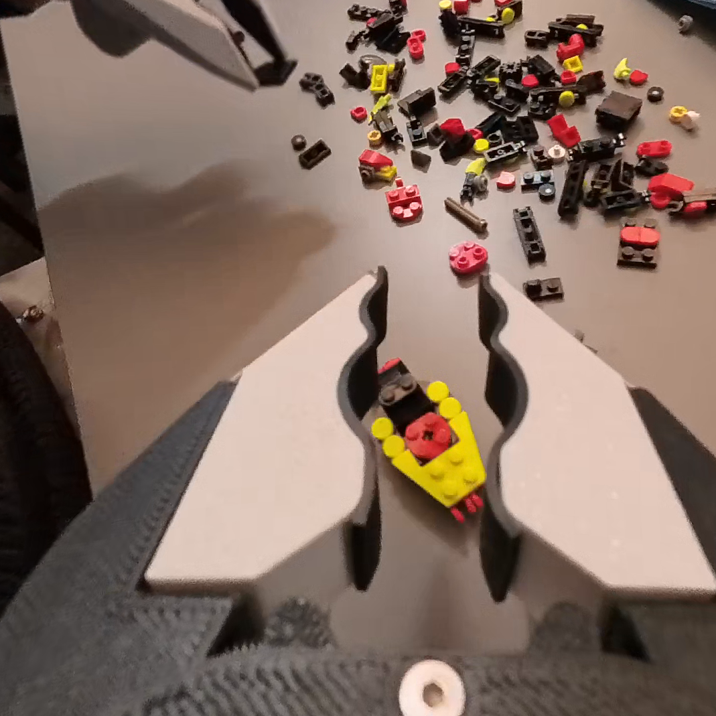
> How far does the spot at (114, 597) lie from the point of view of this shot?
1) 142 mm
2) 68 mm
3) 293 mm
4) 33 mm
2
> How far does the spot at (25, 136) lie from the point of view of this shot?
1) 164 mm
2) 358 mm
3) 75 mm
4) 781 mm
2
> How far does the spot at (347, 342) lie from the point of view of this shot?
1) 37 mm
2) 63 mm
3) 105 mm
3
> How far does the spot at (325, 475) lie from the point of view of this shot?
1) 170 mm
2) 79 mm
2
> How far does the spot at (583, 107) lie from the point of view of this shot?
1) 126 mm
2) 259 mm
2
